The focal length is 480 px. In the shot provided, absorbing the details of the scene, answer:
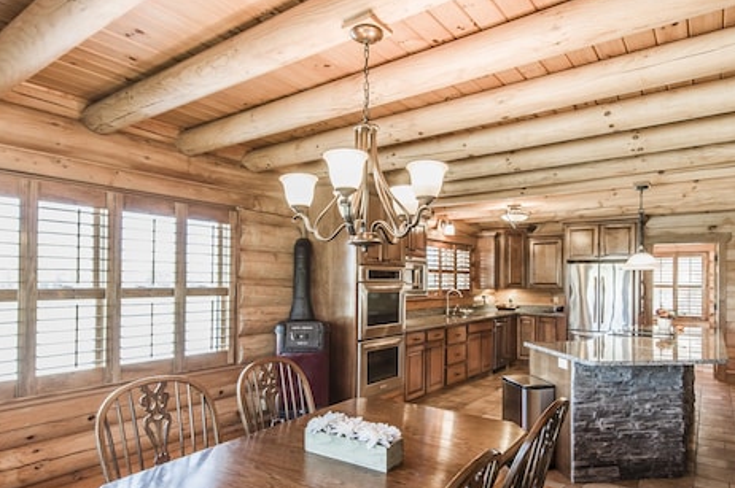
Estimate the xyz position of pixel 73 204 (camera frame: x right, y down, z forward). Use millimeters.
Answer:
(-1988, -257, 3399)

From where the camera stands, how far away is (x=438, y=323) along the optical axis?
5.96 m

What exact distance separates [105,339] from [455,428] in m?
2.69

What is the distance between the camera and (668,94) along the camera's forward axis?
281 centimetres

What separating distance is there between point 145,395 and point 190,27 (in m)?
1.65

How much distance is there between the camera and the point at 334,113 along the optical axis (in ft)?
9.65

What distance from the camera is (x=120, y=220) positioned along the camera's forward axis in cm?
361

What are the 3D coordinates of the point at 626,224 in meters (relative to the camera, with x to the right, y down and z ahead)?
(3.75, -0.26, 6.75)

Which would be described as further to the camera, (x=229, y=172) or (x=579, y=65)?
(x=229, y=172)

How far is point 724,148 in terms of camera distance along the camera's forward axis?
359 centimetres

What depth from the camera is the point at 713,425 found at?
4.37m

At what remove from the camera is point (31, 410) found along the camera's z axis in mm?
3095

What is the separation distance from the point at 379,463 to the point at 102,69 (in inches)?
103

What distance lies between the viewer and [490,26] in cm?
220

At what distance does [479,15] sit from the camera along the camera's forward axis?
6.93ft

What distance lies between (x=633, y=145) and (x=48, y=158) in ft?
13.2

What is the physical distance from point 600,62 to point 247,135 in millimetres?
2252

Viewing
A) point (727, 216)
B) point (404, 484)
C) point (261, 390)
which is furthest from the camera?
point (727, 216)

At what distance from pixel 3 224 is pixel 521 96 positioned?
3.21 metres

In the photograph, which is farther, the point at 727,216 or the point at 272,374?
the point at 727,216

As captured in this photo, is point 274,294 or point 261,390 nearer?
point 261,390

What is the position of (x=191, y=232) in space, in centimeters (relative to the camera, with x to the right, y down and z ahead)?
(-145, -8, 407)

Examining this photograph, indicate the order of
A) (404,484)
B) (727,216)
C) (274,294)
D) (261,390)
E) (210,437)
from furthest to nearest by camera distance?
(727,216) → (274,294) → (210,437) → (261,390) → (404,484)
